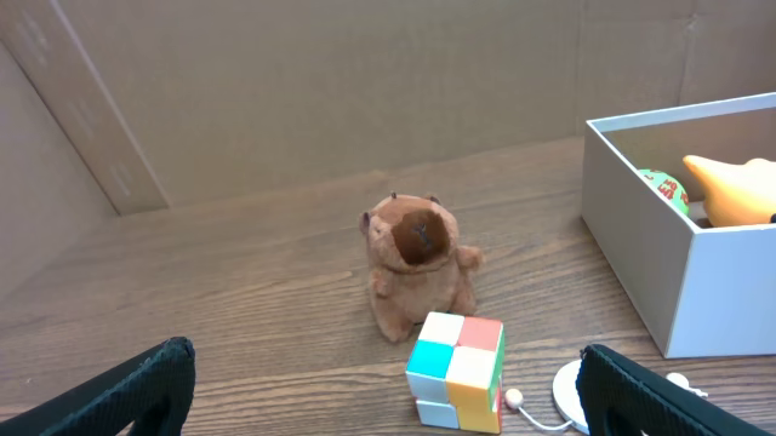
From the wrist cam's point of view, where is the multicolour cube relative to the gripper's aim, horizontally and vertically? 0.040 m right, 0.103 m down
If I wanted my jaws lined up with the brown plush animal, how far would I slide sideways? 0.023 m right
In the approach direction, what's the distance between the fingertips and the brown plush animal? approx. 0.166 m
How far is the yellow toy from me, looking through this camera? approx. 0.308 m
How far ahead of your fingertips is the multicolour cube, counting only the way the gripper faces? approx. 0.100 m
